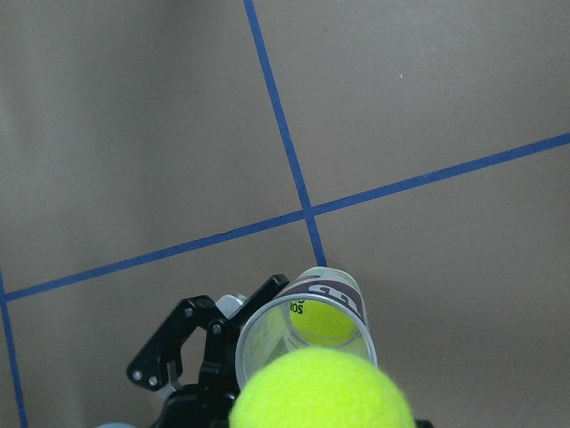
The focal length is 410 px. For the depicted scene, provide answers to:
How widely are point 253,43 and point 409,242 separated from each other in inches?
10.87

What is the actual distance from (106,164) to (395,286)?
0.359 metres

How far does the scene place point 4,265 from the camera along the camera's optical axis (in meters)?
0.512

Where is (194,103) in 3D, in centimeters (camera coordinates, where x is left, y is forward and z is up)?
(10.4, 47.1, 12.4)

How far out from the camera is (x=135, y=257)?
47.6 centimetres

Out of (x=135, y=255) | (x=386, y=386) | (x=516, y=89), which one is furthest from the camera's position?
(x=135, y=255)

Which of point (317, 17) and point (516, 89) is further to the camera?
point (317, 17)

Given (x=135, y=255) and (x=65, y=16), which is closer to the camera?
(x=135, y=255)

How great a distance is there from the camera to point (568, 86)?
392 mm

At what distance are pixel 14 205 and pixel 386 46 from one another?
48.2 cm

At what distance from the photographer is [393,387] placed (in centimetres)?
16.6

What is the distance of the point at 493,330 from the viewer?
0.395m

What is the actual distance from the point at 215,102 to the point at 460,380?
386 millimetres

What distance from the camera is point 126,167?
0.485 meters

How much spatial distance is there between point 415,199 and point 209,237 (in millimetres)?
224

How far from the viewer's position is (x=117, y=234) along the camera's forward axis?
48.2 centimetres

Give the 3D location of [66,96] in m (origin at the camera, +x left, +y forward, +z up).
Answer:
(0.270, 0.507, 0.143)

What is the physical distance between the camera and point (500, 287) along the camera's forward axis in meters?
0.396

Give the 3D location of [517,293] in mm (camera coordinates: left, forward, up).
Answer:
(-222, 392, -78)

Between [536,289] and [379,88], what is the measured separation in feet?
0.817

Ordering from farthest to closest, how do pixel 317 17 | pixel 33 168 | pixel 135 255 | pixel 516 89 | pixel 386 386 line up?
pixel 33 168, pixel 135 255, pixel 317 17, pixel 516 89, pixel 386 386

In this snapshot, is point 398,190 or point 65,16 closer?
point 398,190

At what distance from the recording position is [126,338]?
47.3 centimetres
